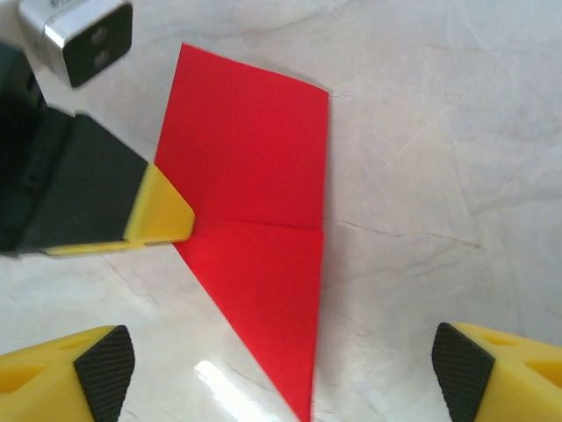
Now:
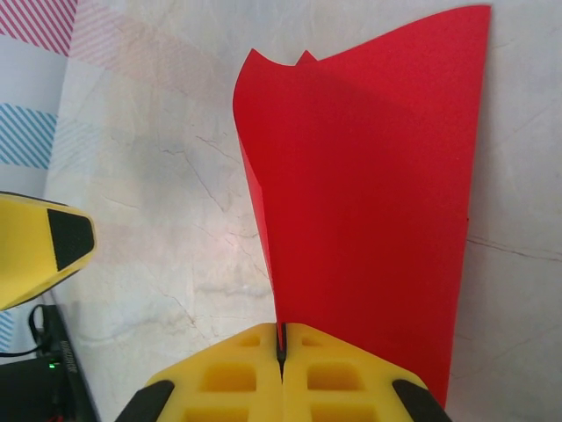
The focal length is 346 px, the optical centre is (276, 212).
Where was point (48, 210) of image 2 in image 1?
moved
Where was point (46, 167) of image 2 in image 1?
out of view
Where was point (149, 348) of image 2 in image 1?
[59, 298]
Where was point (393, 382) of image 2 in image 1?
on the gripper
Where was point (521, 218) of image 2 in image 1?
[326, 203]
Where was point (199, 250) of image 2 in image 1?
hidden
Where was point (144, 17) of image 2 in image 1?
hidden
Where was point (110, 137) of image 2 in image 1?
hidden
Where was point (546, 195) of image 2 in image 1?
[336, 194]
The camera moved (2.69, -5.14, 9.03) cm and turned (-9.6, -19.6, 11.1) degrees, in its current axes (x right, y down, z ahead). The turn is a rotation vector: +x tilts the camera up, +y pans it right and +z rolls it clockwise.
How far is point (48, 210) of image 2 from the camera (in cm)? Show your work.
In image 1: it moved, so can't triangulate
Depth by eye: about 15.6 cm
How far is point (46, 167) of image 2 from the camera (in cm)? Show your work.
In image 1: out of view, so can't triangulate
Depth by eye: about 53.3 cm
